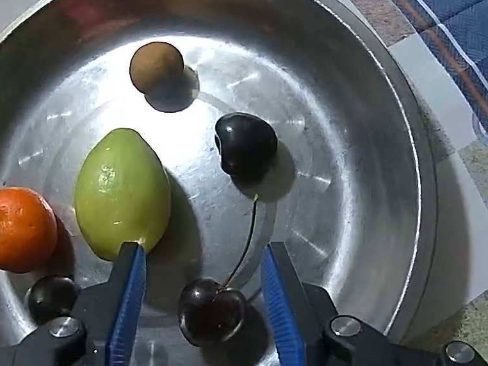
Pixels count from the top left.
Give me the width of the small brown round fruit seen at (157,63), please. [metres]
=> 0.026 metres
dist the steel bowl seen at (271,46) to the green fruit seen at (122,191) (metres)?
=> 0.099 metres
Which one is less deep in the scene, the green fruit seen at (122,191) or the steel bowl?
=> The green fruit
